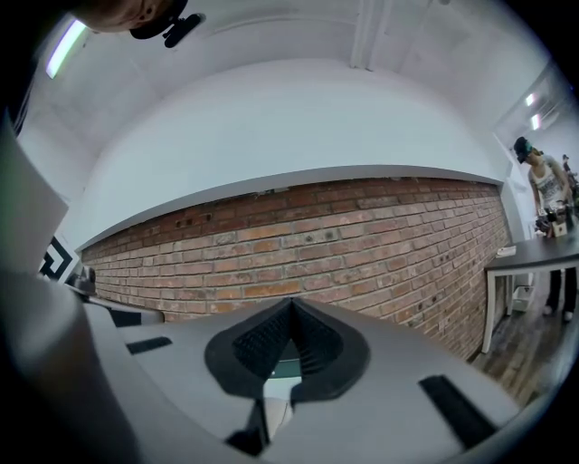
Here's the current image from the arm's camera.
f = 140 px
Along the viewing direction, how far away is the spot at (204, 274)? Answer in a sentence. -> The spot at (204, 274) sits 54.3 cm from the camera.
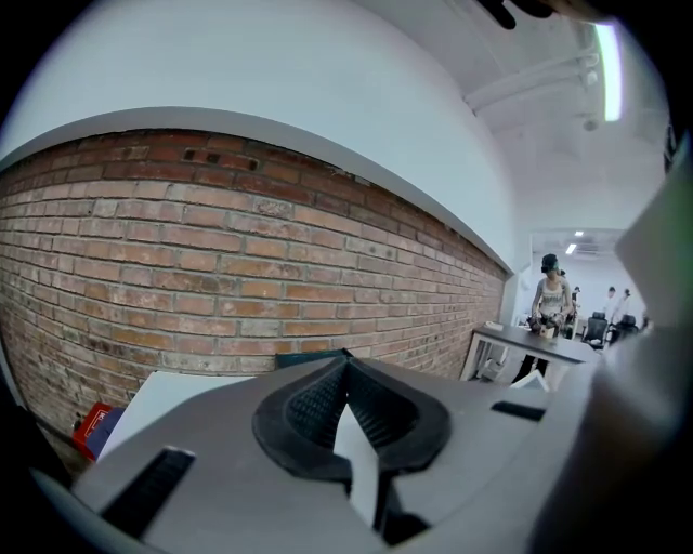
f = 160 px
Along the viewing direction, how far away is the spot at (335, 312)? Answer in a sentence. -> The spot at (335, 312) sits 55.2 cm from the camera.
